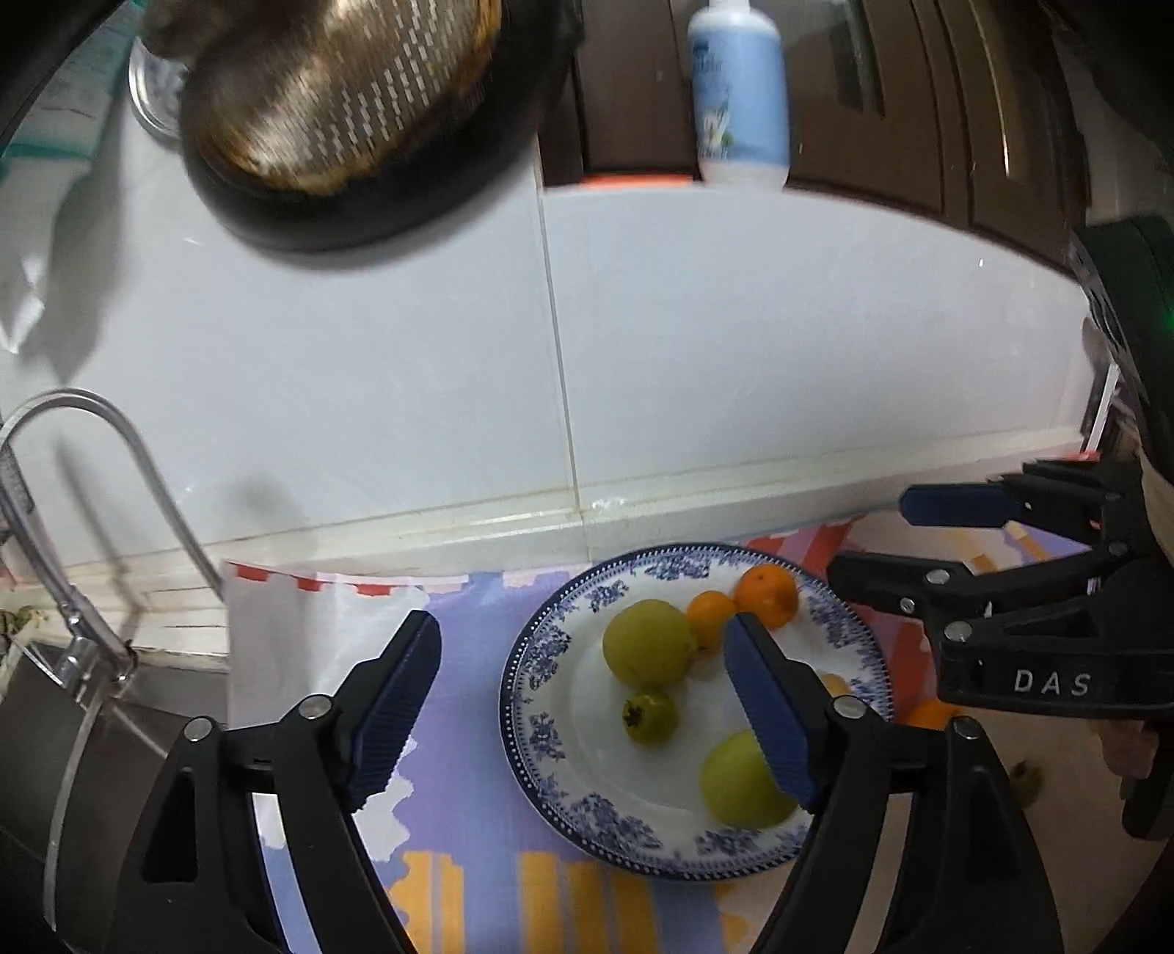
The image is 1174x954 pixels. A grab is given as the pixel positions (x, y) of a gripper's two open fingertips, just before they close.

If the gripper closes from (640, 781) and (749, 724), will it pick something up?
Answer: No

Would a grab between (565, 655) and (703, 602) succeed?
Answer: No

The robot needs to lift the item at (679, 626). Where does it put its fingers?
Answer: [[578, 688], [723, 652]]

